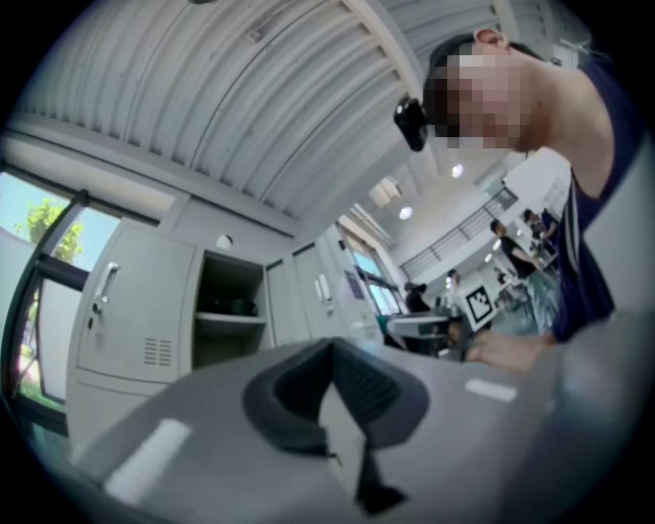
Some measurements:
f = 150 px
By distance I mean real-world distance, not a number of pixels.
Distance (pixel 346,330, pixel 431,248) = 6.25 m.
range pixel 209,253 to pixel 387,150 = 1.50 m.
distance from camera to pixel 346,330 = 0.40 m.
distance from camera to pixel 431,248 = 5.26 m.
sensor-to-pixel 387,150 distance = 1.14 m.
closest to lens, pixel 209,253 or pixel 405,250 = Pixel 209,253.
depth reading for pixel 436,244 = 5.14 m.
